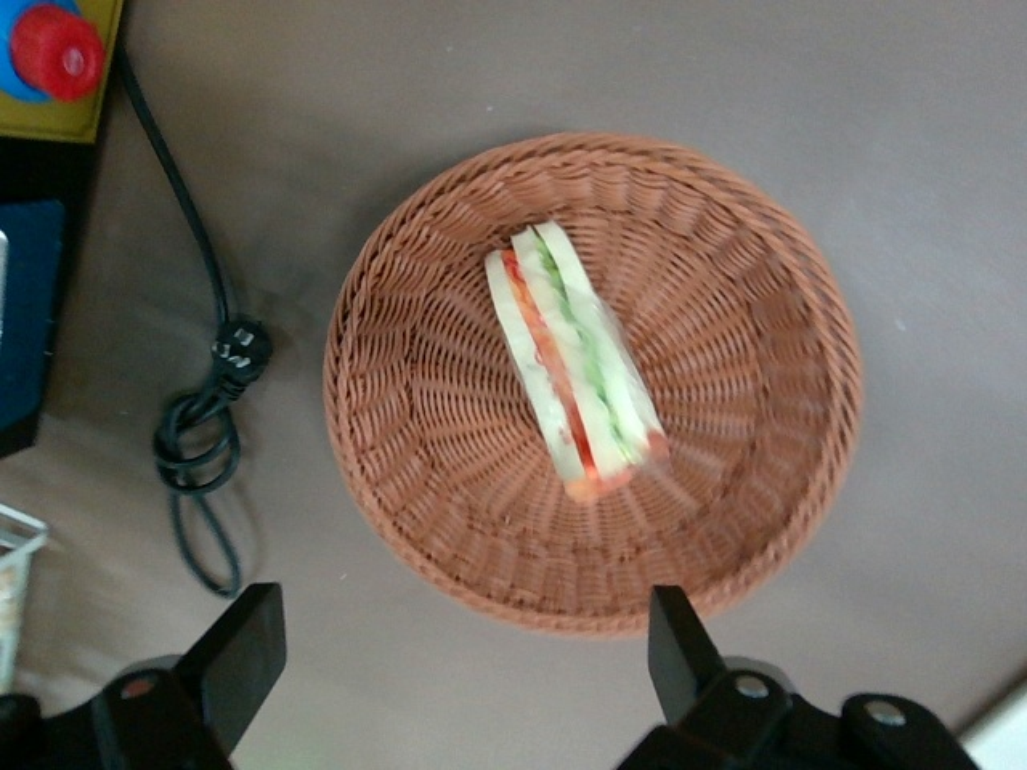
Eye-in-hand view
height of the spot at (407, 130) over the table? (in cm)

0.0

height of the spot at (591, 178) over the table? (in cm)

4.1

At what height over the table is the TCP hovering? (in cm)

24.2

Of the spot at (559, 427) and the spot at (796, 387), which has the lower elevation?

spot at (796, 387)

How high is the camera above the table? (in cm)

37.7

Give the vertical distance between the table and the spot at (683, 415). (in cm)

1.7

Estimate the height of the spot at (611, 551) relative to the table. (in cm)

2.0

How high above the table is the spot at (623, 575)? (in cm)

3.2

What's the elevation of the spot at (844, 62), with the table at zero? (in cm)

0.0

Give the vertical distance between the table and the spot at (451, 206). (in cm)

4.8

